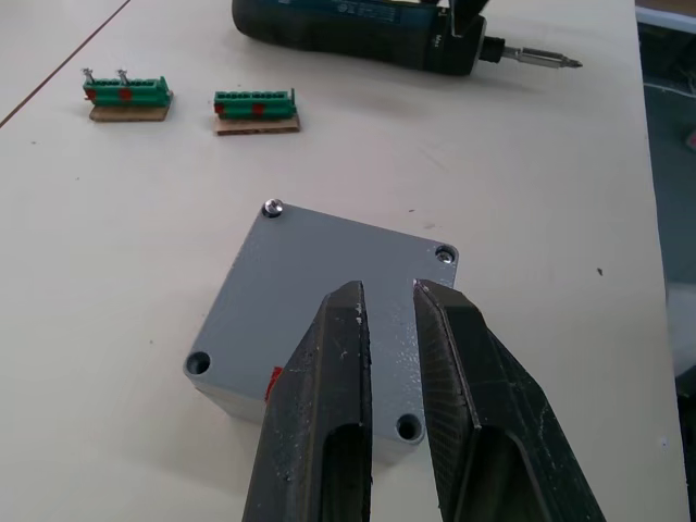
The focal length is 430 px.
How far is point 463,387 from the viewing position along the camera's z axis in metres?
0.063

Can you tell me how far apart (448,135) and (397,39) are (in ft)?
0.229

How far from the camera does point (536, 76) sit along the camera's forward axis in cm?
30.0

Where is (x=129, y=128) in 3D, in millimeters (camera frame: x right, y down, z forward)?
(-134, -80, 258)

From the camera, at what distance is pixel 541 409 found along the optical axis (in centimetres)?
6.3

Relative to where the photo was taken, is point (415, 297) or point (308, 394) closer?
point (308, 394)

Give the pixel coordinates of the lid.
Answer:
[325, 285]

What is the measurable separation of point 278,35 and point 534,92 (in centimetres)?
18.0

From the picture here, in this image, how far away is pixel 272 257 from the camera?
0.503 ft

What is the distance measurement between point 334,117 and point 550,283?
16.4 centimetres

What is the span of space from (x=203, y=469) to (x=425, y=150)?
205 millimetres

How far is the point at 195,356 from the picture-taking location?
0.133 metres

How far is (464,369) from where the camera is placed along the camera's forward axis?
6.6 centimetres

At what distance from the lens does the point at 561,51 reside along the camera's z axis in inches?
12.43

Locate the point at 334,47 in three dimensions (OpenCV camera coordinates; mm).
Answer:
(-10, -146, 291)

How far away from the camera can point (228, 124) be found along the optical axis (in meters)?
0.258

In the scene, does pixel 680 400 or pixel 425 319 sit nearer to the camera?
pixel 425 319

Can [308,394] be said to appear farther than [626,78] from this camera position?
No
